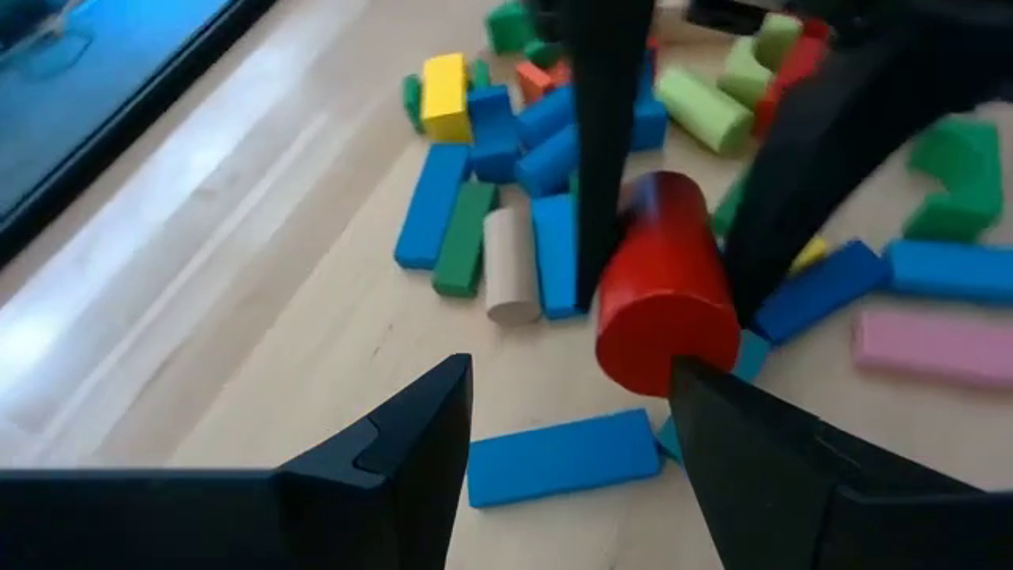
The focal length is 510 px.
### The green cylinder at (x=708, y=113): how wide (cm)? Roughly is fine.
3 cm

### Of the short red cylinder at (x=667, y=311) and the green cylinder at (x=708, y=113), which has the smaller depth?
the short red cylinder

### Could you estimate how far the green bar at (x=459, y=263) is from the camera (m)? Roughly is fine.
0.30 m

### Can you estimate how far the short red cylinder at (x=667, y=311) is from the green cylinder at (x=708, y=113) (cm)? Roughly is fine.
25 cm

